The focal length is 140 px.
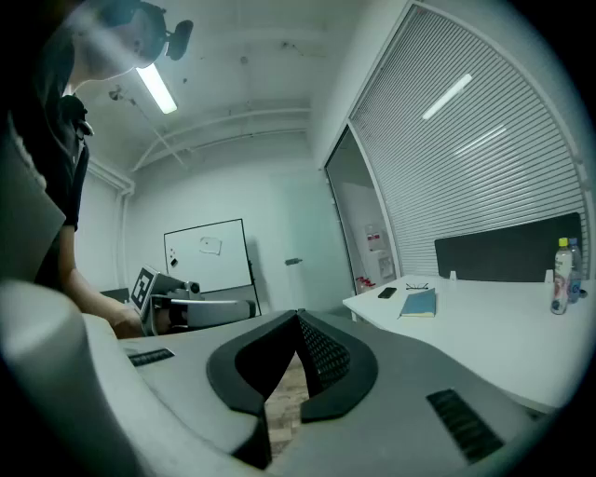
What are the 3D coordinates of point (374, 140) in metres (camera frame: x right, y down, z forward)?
(0.670, -0.849, 1.012)

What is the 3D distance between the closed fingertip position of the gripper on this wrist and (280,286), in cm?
201.9

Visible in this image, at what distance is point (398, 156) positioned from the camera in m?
0.840

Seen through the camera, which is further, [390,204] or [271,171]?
[271,171]

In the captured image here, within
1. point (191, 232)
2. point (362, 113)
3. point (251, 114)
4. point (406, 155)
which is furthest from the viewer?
point (251, 114)

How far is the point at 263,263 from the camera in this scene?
78.70 inches

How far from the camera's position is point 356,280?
201.6cm

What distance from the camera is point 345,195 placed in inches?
93.40

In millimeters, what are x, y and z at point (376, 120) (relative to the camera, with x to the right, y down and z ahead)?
(663, -987, 908)

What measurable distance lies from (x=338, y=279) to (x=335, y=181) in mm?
1667

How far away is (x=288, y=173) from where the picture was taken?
6.585 feet

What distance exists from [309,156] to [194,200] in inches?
84.29

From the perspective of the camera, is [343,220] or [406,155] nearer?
[406,155]

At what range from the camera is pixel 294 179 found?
200.5cm

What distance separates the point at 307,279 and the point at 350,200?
5.054ft

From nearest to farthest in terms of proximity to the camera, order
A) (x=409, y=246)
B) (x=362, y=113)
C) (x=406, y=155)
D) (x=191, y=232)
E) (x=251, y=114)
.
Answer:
1. (x=406, y=155)
2. (x=409, y=246)
3. (x=362, y=113)
4. (x=191, y=232)
5. (x=251, y=114)

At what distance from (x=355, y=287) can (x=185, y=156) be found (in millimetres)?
3742

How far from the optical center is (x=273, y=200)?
75.63 inches

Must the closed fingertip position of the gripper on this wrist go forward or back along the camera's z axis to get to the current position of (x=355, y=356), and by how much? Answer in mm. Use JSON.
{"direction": "back", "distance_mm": 61}

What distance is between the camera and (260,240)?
2039 millimetres

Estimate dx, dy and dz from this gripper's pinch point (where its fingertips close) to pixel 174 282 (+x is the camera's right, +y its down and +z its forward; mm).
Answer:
(-178, 16, 57)

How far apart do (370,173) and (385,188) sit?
212 mm

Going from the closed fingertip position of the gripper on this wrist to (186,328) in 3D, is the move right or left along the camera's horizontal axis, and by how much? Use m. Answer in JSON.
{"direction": "left", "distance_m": 0.115}

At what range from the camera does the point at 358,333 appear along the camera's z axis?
6.3cm

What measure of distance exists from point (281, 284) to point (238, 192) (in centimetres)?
158.1

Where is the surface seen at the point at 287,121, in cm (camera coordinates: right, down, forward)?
(-21.4, -210.7, 216.0)

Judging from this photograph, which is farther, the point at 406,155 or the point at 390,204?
the point at 390,204
